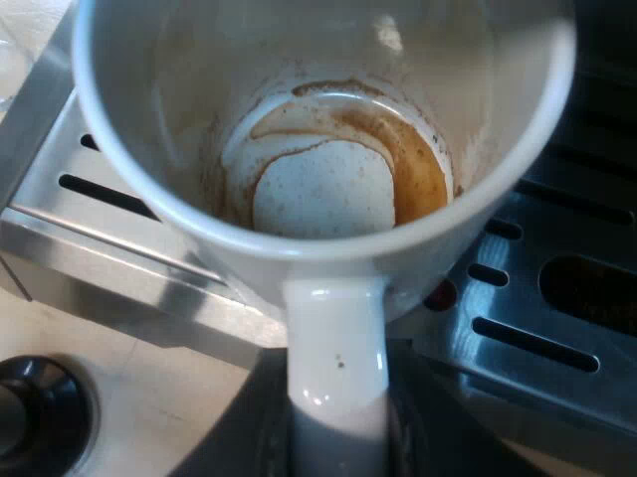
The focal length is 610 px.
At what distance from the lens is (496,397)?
7.04 inches

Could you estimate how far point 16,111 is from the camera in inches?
8.49

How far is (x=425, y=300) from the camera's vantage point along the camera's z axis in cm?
18.8

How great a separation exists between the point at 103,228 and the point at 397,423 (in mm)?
142

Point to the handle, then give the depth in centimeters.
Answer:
[337,369], 9.3 centimeters

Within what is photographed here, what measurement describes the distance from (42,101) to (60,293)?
0.069 meters

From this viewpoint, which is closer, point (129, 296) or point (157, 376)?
point (129, 296)

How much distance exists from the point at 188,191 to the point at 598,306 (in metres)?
0.129

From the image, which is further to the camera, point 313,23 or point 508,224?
point 508,224

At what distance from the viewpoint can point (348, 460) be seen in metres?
0.090

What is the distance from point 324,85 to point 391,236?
0.087m

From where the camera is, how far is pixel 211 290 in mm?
192

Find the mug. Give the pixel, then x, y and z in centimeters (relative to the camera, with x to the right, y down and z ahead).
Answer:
[328, 129], at (0.0, -3.3, 16.9)

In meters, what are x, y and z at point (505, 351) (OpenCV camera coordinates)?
(0.053, 0.030, 0.182)

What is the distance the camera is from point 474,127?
0.469 feet

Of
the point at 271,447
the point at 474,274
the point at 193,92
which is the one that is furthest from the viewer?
the point at 474,274

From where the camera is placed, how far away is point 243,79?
154 millimetres

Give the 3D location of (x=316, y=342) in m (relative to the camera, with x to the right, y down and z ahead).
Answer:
(-0.002, 0.014, 0.094)

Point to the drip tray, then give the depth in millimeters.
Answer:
(536, 328), 184 millimeters

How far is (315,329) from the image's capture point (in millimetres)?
95
